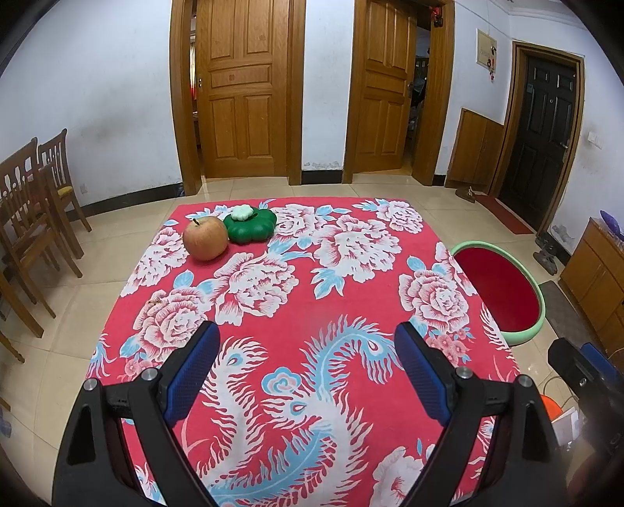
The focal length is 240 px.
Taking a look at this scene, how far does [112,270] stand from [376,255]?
148.8cm

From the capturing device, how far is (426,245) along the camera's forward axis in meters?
0.404

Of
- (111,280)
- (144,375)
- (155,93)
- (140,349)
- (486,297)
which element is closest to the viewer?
(144,375)

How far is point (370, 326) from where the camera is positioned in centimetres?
27.0

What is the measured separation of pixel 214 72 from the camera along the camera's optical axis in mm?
1431

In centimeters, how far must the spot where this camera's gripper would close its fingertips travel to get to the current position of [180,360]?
7.3

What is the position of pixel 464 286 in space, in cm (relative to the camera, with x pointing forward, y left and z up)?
(32.3, -24.6, -4.4)

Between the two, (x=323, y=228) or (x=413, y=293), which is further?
(x=323, y=228)

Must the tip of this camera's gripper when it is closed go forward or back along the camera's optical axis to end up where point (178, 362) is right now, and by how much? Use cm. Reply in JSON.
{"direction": "back", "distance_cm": 5.5}

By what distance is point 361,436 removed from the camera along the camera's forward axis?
17.1 cm

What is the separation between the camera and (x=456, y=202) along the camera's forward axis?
1.921m

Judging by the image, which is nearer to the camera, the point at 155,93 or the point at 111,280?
the point at 111,280

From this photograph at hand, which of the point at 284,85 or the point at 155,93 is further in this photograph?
the point at 284,85

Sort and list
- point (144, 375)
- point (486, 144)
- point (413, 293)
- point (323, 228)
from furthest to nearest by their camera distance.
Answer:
point (486, 144) > point (323, 228) > point (413, 293) > point (144, 375)

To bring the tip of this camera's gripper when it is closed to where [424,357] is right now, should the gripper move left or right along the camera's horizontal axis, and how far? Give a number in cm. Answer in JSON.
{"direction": "right", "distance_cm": 4.6}

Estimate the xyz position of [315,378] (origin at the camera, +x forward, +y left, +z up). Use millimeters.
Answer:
(219, -6, -121)

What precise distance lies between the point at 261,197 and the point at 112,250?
1.178 metres

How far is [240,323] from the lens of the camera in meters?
0.268

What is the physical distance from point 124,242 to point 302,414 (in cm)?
170.8

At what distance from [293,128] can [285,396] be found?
5.992 feet

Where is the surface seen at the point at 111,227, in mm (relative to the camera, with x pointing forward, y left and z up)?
(1433, 1591, 243)

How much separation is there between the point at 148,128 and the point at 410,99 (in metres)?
2.484

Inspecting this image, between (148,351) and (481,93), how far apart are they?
2898 millimetres

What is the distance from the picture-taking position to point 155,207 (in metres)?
1.658

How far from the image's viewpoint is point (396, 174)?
2330 millimetres

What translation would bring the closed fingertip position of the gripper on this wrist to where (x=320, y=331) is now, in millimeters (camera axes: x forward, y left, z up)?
(133, -12, -49)

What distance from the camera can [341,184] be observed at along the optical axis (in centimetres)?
198.9
